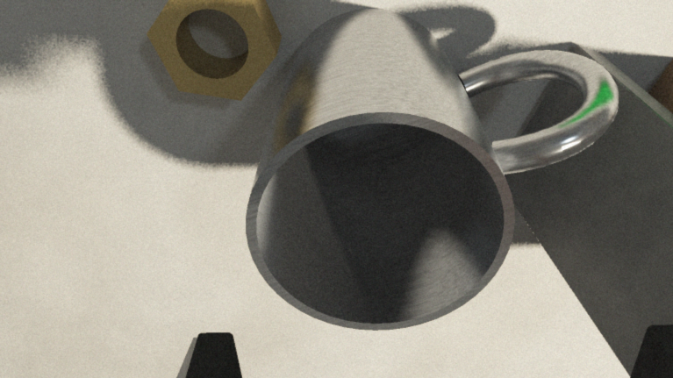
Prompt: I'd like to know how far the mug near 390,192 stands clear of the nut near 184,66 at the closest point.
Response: about 0.7 centimeters

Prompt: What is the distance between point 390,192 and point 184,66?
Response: about 8.9 centimeters

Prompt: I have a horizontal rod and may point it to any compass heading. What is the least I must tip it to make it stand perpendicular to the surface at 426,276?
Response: about 1°

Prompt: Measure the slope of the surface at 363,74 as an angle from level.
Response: about 89°

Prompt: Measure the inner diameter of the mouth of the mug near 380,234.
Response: about 6.7 centimeters

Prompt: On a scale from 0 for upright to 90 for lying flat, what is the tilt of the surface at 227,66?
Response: about 0°

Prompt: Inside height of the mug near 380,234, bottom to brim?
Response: about 9.2 centimeters

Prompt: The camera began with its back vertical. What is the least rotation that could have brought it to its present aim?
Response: about 58°

